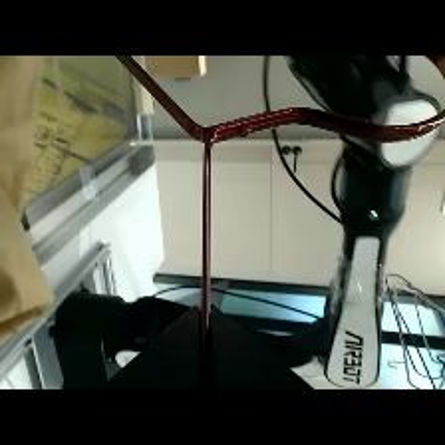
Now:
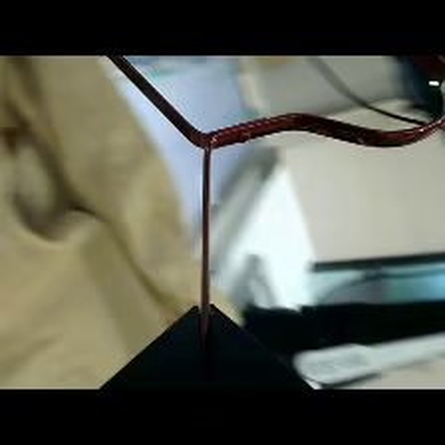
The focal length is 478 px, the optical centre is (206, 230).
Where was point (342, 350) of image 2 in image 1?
hidden
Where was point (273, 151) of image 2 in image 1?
[142, 151]
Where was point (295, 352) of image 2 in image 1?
[117, 346]
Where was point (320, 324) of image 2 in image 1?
[148, 322]
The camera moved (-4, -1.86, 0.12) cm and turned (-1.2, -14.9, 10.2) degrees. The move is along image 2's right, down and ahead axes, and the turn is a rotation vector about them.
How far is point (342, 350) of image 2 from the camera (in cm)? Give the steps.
In image 1: hidden, so can't triangulate
Estimated depth ≈ 60.4 cm
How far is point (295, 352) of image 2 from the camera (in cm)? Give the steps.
In image 1: (117, 346)
Lens distortion: small
Without the rotation = (117, 346) rotated by (1.2, 14.9, -10.2) degrees = (263, 337)
Disparity in x = 263 - 295 = -32 px
Pixels from centre = 263 - 206 = 57 px
Depth = (focal length * move right - pixels from centre * move ahead) / disparity = (478 * (-4) - 57 * 0.12) / (-32) = (-1912 - 6.84) / (-32) = -1918.84 / (-32) = 60.0 cm
